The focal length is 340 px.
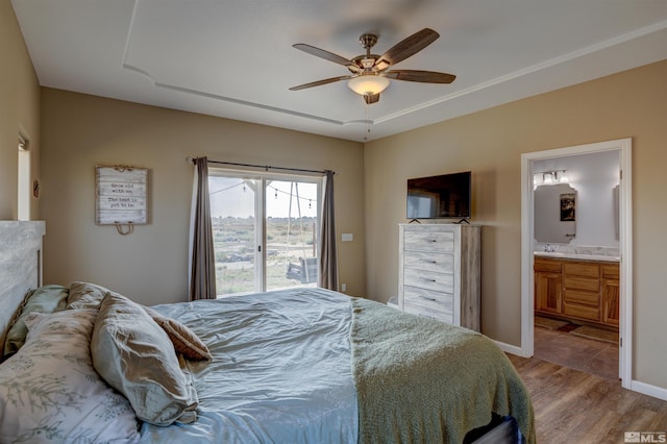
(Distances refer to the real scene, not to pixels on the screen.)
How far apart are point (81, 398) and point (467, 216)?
3.66 metres

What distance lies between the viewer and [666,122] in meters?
2.76

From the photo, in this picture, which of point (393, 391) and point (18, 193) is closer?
point (393, 391)

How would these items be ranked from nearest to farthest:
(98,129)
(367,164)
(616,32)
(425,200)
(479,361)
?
(479,361), (616,32), (98,129), (425,200), (367,164)

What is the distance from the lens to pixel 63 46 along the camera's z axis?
255 centimetres

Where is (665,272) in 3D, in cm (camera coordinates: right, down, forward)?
(268, 41, 277)

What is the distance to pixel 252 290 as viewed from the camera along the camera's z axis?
453cm

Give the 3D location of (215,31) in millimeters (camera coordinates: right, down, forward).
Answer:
(-840, -1351, 2434)

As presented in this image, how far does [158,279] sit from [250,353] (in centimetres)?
250

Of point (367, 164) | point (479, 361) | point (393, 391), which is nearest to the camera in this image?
point (393, 391)

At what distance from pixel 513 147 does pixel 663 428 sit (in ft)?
8.64

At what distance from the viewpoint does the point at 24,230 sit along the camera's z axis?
6.24 feet

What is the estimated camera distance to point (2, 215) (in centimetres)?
184

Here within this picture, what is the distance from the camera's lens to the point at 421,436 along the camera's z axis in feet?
4.77

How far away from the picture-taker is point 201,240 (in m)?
3.90

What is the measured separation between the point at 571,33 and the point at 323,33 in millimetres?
1762

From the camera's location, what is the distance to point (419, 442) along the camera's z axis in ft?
4.74

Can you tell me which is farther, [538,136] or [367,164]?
[367,164]

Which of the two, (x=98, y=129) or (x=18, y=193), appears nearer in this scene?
(x=18, y=193)

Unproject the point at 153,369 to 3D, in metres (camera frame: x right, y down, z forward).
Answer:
(-0.63, 0.51, 1.19)

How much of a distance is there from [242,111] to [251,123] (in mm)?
453

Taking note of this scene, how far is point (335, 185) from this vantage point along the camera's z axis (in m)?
5.25

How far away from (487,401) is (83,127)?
4138 millimetres
